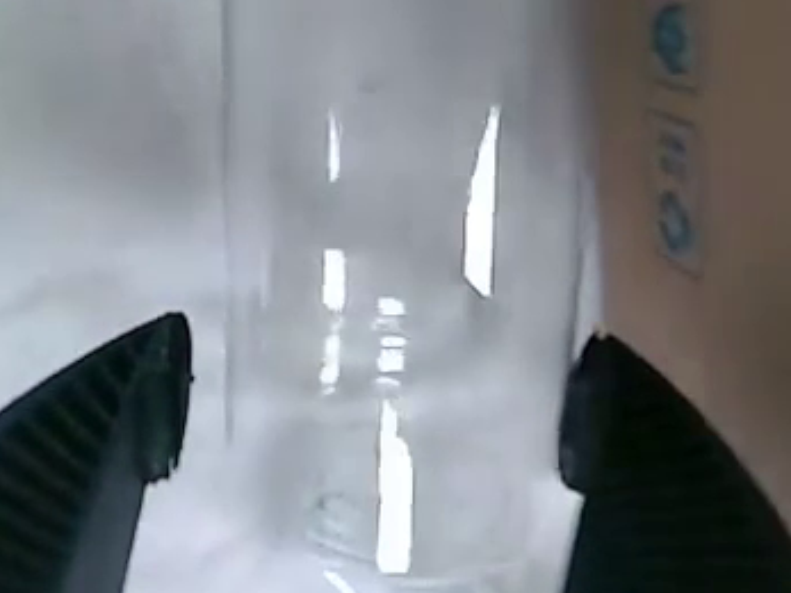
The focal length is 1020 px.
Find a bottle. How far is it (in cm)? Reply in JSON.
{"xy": [404, 128], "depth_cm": 15.6}
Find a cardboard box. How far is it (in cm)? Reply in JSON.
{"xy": [780, 14], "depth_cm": 11.2}
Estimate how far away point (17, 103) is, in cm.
14.5
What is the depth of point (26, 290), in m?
0.149
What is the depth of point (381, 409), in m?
0.165
